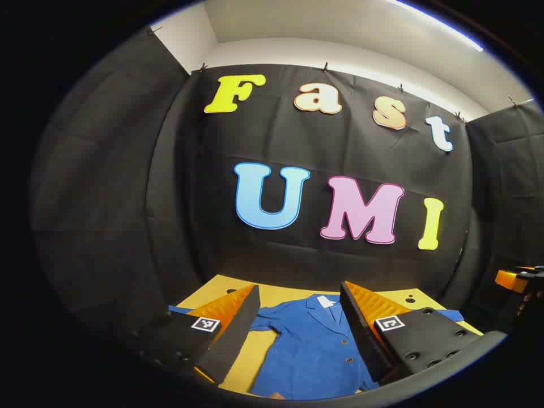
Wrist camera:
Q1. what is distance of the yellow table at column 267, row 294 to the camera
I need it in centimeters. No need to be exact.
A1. 72 centimeters

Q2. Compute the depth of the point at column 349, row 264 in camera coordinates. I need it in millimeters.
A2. 724 millimeters

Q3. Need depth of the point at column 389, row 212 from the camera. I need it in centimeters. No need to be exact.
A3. 68 centimeters

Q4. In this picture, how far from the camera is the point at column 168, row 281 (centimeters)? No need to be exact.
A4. 80 centimeters

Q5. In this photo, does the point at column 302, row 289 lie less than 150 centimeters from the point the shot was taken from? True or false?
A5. True

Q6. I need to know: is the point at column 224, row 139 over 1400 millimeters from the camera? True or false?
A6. False

